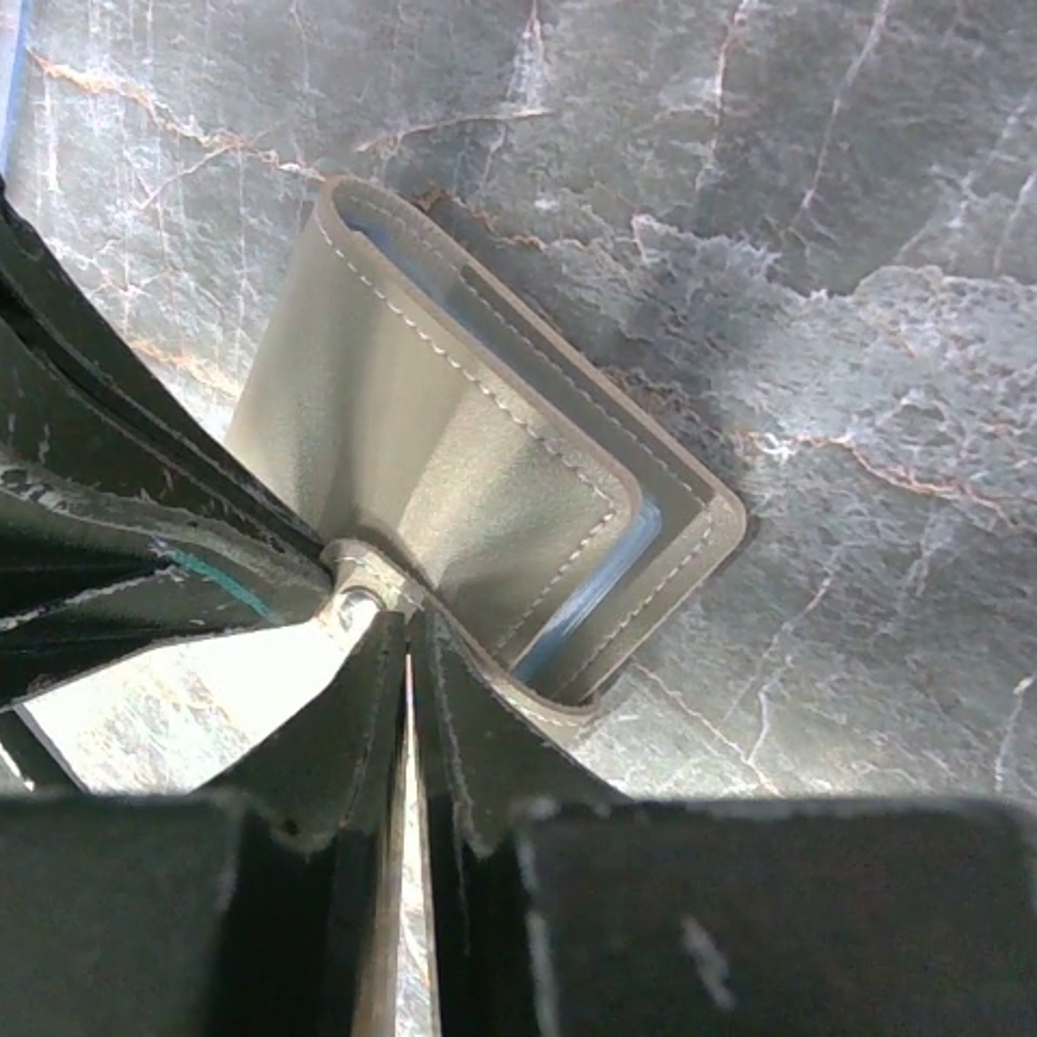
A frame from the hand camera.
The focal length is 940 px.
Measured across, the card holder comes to 4 cm.
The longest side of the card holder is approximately 8 cm.
